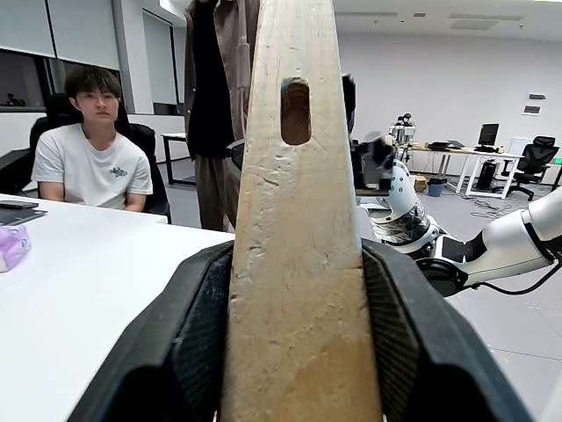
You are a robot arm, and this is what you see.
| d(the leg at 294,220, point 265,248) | 1.2 centimeters |
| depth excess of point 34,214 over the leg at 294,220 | 71.8 centimeters |
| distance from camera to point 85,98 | 97.1 centimeters |
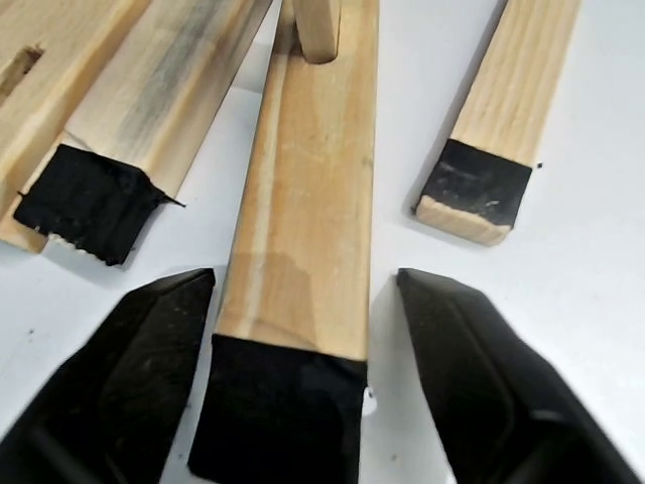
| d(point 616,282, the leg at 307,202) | 10.7 centimeters |
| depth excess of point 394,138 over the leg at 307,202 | 3.3 centimeters |
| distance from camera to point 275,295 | 7.8 centimeters |
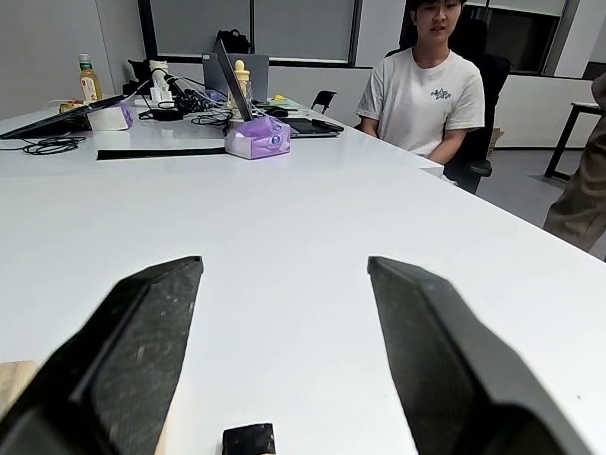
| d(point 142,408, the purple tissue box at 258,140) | 59.8 centimeters |
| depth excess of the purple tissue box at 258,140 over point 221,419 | 46.5 centimeters |
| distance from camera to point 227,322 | 21.6 centimeters |
